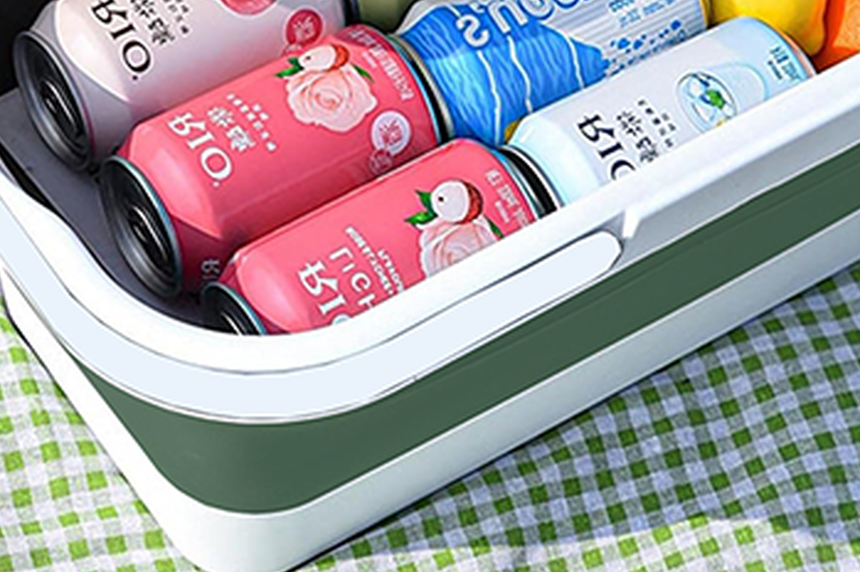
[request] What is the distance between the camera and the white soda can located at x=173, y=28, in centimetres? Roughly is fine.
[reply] I'd say 108 cm.
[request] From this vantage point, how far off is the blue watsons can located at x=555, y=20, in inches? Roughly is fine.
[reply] Its depth is about 43 in.
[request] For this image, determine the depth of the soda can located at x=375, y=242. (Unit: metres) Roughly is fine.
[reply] The soda can located at x=375, y=242 sits about 1.03 m away.
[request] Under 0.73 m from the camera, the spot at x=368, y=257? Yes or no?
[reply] No.
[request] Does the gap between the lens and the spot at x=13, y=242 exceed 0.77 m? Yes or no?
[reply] Yes.
